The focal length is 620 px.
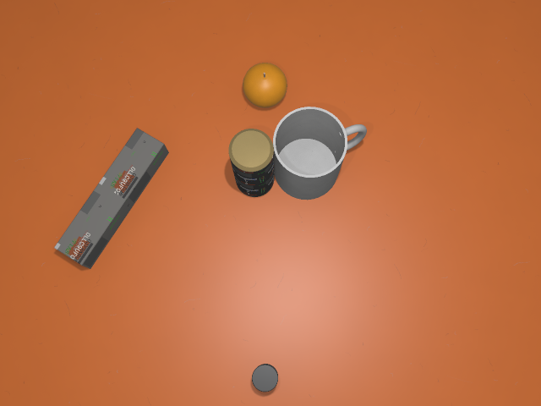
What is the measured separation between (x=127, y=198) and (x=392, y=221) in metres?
0.354

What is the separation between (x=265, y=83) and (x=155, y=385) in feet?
1.371

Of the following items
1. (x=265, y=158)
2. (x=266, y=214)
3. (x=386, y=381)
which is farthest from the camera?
(x=266, y=214)

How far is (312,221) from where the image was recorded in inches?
33.05

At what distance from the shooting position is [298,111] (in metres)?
0.756

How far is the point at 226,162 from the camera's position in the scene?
0.859 metres

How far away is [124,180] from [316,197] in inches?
10.09

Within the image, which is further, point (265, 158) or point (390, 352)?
point (390, 352)

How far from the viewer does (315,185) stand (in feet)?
2.542

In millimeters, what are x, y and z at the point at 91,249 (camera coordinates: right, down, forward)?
(-229, 60, 794)

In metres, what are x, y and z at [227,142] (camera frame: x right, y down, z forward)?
(-0.060, -0.084, 0.866)

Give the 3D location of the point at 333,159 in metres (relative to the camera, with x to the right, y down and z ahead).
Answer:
(0.087, -0.060, 0.855)

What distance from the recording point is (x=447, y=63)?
88.9 centimetres

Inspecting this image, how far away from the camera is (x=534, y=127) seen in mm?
866

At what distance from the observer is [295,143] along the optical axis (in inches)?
33.88

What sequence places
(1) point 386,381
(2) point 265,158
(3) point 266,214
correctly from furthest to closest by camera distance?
(3) point 266,214 > (1) point 386,381 > (2) point 265,158

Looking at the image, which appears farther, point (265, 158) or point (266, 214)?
point (266, 214)

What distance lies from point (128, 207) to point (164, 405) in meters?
0.261

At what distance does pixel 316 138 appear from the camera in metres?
0.853

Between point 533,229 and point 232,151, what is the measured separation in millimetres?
425

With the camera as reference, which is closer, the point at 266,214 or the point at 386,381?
the point at 386,381

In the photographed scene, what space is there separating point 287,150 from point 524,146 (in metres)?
0.328

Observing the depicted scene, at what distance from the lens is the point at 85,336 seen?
808 millimetres
